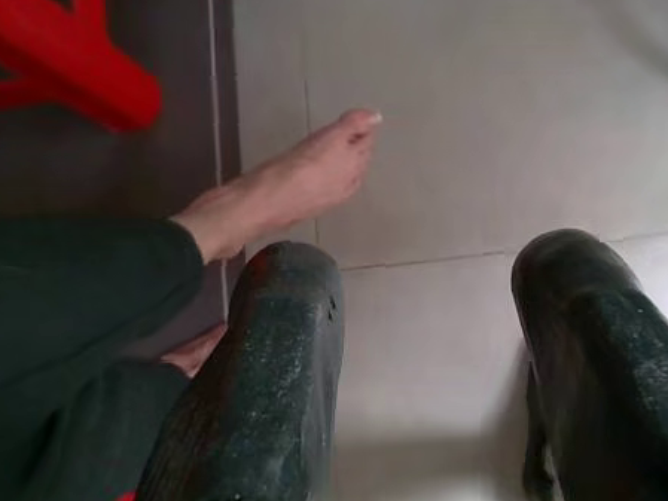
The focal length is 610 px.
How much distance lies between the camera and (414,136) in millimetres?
677

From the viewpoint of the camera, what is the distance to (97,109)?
72.3 cm

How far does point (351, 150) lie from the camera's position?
1.930 ft

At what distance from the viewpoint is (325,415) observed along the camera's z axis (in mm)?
73

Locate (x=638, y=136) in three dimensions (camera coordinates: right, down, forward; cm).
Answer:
(32.9, -12.4, 61.8)

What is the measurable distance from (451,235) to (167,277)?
0.339 meters

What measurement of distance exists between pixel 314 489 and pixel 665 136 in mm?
671

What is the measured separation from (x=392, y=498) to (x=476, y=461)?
9.8cm

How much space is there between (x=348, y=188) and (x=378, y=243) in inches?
3.87

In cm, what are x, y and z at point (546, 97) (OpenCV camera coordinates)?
(23.6, -17.0, 64.5)

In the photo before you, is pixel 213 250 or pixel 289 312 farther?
pixel 213 250

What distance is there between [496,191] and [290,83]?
11.00 inches

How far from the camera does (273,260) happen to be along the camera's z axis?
0.092 m

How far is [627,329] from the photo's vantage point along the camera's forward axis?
0.213 ft

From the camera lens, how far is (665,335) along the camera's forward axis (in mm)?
64

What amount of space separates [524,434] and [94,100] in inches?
23.44

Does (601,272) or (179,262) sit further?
(179,262)

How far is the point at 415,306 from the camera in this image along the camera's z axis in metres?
0.653

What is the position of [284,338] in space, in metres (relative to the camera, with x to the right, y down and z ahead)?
(-0.005, 0.010, 0.069)

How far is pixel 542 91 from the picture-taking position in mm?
647

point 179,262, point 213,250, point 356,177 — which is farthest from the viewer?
point 356,177

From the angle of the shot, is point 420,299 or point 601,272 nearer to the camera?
point 601,272

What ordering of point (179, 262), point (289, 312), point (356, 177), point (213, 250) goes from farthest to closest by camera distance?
point (356, 177)
point (213, 250)
point (179, 262)
point (289, 312)
